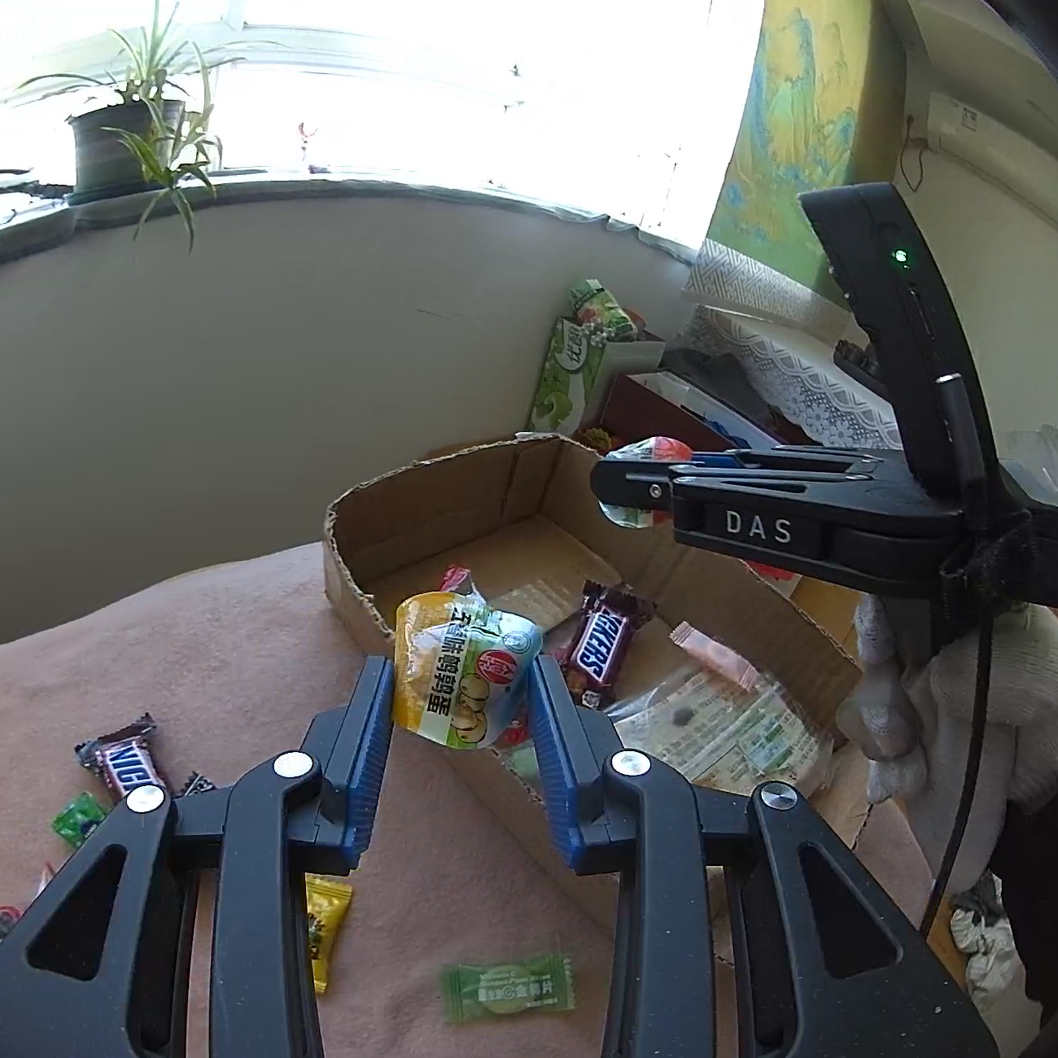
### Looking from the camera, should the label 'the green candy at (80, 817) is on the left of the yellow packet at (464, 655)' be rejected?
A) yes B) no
B)

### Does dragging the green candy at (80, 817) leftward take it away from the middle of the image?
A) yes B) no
A)

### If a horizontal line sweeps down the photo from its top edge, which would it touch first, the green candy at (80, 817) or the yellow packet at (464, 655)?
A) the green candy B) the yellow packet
B)

